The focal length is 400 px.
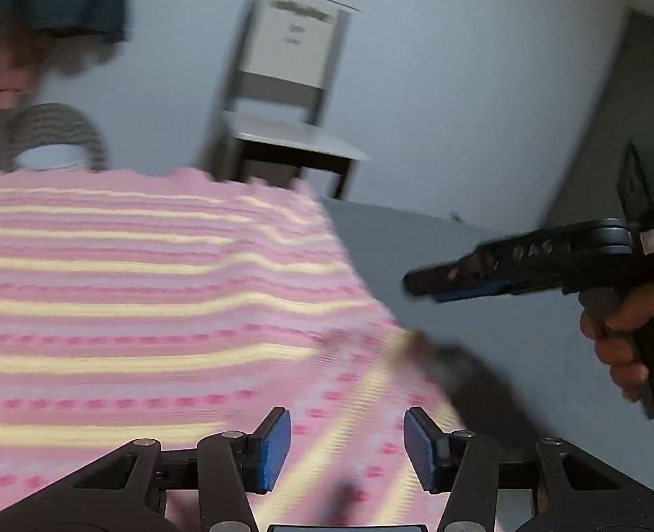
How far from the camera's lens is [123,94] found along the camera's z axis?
4.166ft

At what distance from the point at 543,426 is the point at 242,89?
1.457 metres

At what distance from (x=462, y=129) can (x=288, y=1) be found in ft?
3.459

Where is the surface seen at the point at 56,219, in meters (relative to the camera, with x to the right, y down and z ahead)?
(-0.247, -0.052, 0.307)

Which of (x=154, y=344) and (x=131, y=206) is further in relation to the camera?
(x=131, y=206)

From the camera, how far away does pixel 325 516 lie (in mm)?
156

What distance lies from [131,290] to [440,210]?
78.25 inches

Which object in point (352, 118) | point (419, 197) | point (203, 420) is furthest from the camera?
point (419, 197)

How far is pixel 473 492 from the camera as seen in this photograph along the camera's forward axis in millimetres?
68

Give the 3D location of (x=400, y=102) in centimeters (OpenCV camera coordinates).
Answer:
(31.9, -74.3, 168.1)

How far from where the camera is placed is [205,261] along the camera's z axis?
314 mm

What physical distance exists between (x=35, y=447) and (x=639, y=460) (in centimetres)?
45.6

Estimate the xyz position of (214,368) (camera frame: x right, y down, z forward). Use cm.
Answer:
(-6.7, 5.9, 22.6)

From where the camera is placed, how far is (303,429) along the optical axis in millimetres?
198

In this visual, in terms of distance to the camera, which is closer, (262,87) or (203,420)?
(203,420)

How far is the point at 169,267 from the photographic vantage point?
295 millimetres

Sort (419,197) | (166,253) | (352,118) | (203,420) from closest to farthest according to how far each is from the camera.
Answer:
1. (203,420)
2. (166,253)
3. (352,118)
4. (419,197)

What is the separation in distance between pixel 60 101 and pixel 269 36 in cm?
80.7

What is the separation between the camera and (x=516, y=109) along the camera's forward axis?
1.908 metres

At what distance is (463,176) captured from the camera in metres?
2.023

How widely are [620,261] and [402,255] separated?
280 mm

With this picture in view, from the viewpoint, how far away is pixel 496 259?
205 mm

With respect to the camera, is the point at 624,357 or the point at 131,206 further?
the point at 131,206
